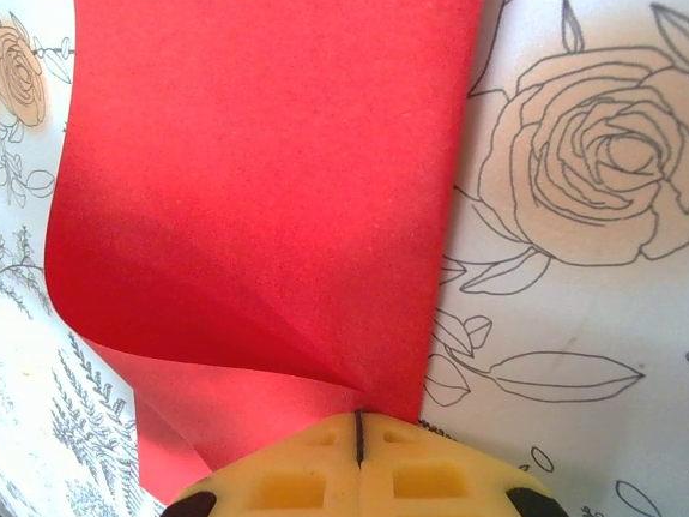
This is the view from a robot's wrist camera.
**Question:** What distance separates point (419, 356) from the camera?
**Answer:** Approximately 80 millimetres

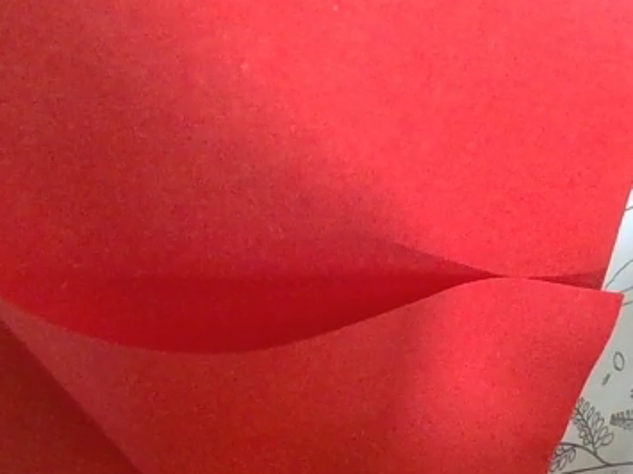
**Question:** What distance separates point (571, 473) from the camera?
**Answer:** Approximately 118 millimetres

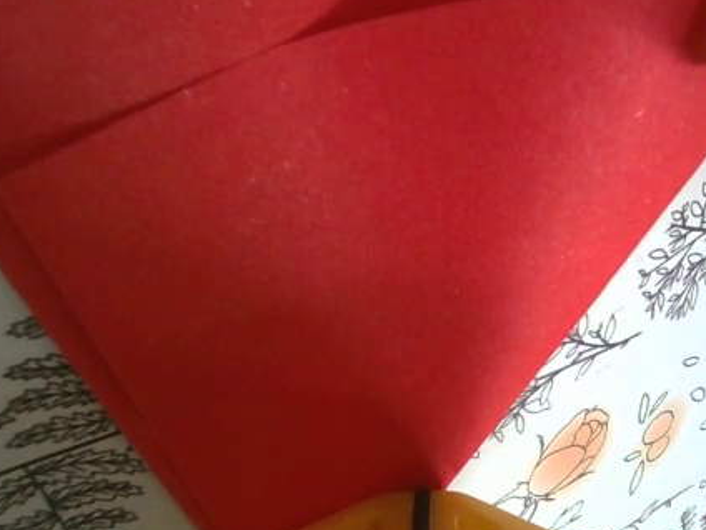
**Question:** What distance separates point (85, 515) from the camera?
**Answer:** Approximately 67 millimetres

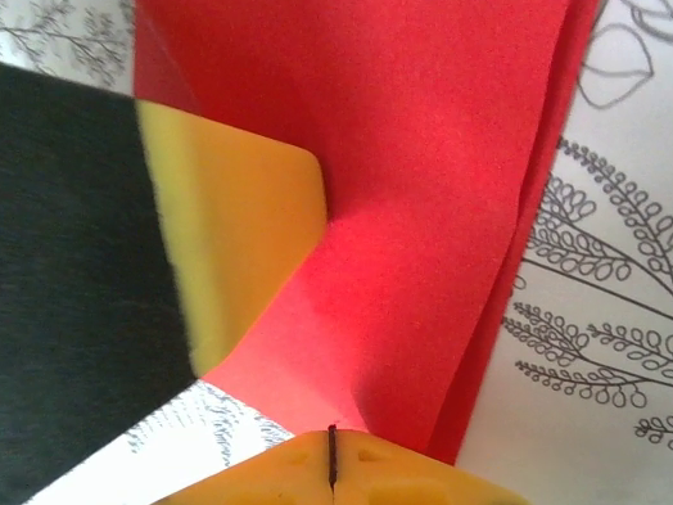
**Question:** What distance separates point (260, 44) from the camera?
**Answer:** Approximately 92 millimetres

